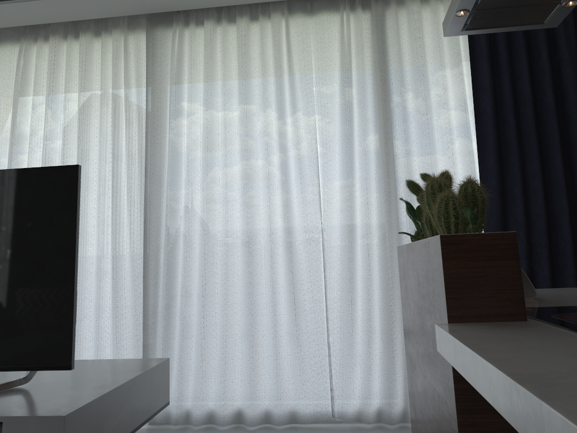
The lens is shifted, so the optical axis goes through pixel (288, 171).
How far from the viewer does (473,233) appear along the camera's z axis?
1181 mm

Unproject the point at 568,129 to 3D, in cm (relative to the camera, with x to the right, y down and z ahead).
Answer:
(162, -24, 287)

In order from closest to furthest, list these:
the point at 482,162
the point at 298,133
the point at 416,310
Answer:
the point at 416,310, the point at 482,162, the point at 298,133

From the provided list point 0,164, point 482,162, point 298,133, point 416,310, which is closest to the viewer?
point 416,310

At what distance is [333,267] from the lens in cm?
294

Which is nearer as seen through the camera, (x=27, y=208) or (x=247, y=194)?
(x=27, y=208)

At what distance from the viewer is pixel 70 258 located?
173cm

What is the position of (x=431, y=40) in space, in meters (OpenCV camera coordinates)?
(0.90, -0.83, 3.13)

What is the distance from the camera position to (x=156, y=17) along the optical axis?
3.34 m

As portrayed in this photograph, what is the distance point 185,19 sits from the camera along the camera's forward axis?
335 cm

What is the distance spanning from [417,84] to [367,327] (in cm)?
147

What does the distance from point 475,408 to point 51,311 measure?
1.37 meters

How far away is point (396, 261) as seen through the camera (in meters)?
2.88

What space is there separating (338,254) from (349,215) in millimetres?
253

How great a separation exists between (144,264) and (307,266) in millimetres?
1000

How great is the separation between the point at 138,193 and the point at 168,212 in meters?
0.29

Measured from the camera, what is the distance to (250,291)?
2.92 m

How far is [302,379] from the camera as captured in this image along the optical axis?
2818 millimetres

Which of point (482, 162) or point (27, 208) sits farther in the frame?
point (482, 162)

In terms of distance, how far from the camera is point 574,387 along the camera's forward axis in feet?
1.87

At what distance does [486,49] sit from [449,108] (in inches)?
15.8

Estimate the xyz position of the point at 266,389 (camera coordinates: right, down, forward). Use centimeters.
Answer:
(-13, 125, 288)

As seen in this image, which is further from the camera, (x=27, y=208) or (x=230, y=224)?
(x=230, y=224)
